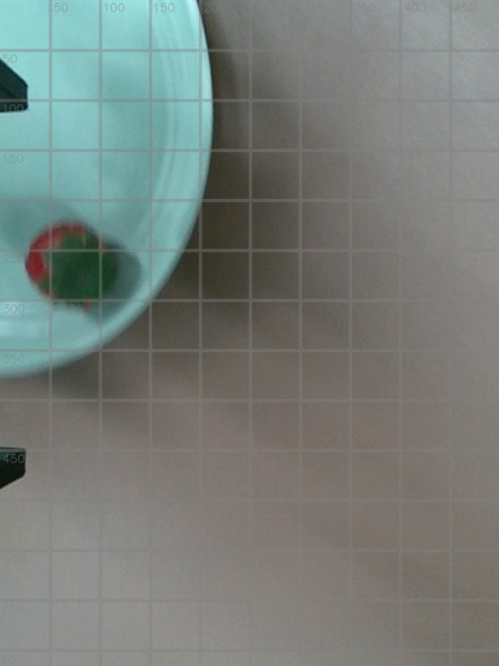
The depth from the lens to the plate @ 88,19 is 19.0 cm.
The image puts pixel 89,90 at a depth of 19.8 cm.
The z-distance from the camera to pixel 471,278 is 20.6 cm.
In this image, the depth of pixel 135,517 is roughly 26.8 cm.
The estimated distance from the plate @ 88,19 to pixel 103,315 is 10.4 cm.
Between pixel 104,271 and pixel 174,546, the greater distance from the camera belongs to pixel 174,546.
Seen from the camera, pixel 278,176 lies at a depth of 20.3 cm.
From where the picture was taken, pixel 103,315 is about 21.3 cm away.
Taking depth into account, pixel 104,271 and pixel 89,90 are 6.5 cm apart.
